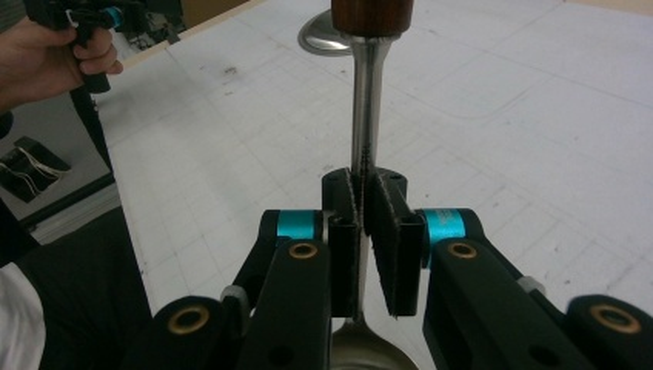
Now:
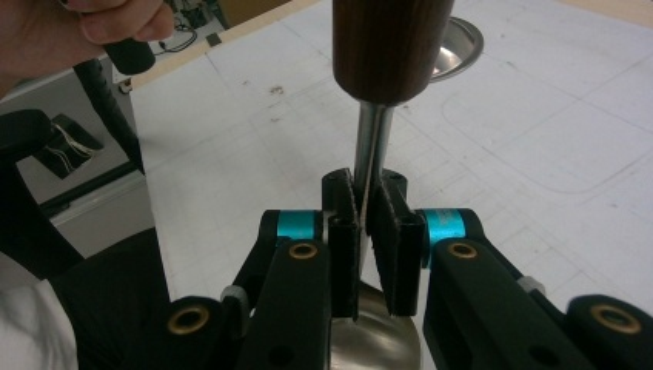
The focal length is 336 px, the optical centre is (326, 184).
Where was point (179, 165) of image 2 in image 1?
[140, 138]
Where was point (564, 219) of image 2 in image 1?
[469, 137]
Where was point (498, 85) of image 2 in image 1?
[421, 48]
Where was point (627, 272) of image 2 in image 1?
[515, 167]
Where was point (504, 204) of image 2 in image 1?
[422, 132]
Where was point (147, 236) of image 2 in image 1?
[113, 214]
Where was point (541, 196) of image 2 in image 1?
[452, 123]
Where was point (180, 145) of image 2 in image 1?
[141, 122]
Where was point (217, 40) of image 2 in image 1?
[177, 39]
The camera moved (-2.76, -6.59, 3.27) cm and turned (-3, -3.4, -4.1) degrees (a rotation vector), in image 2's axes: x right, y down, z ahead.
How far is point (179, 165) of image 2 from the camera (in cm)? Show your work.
Same point in image 1: (140, 138)
Lens distortion: small
Without the rotation = (140, 138) rotated by (3, 3.4, 4.1) degrees = (168, 109)
Disparity in y = 109 - 165 = -56 px
Pixels from centre = 109 - 184 = -75 px
Depth = (focal length · move down - pixels from centre · move ahead) / disparity = (336 · (-6.59) - (-75) · 3.27) / (-56) = (-2214.24 - (-245.25)) / (-56) = -1968.99 / (-56) = 35.2 cm
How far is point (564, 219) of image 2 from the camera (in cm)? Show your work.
Same point in image 1: (469, 137)
Lens distortion: small
Without the rotation = (469, 137) rotated by (3, 3.4, 4.1) degrees = (498, 129)
Disparity in y = 129 - 219 = -90 px
Pixels from centre = 129 - 184 = -55 px
Depth = (focal length · move down - pixels from centre · move ahead) / disparity = (336 · (-6.59) - (-55) · 3.27) / (-90) = (-2214.24 - (-179.85)) / (-90) = -2034.39 / (-90) = 22.6 cm
